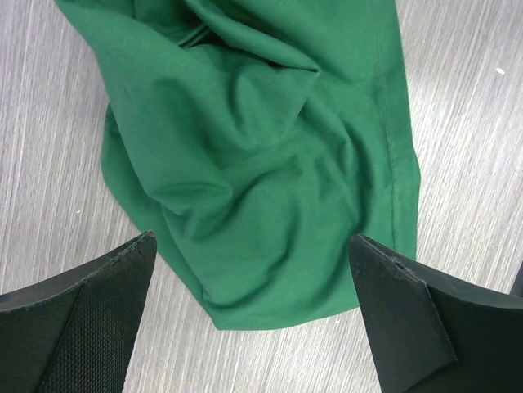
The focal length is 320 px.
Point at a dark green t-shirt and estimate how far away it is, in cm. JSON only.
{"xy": [306, 163], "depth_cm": 28.0}
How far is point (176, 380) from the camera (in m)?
0.313
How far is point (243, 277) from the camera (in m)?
0.267
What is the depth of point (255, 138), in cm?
21.2
